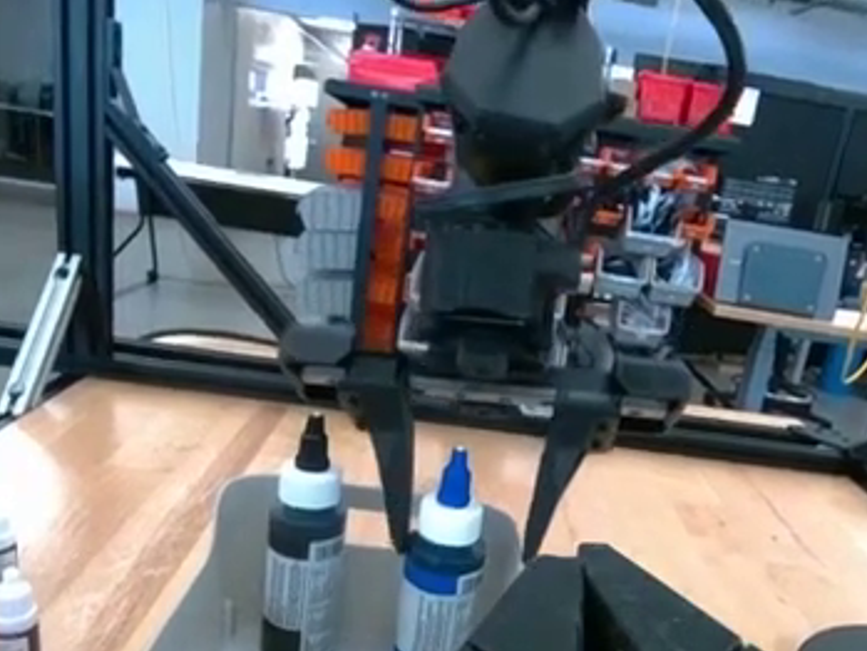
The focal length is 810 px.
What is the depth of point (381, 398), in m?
0.356
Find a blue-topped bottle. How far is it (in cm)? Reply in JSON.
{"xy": [443, 577], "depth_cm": 34.5}
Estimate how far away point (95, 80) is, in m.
0.632
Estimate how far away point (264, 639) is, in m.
0.377
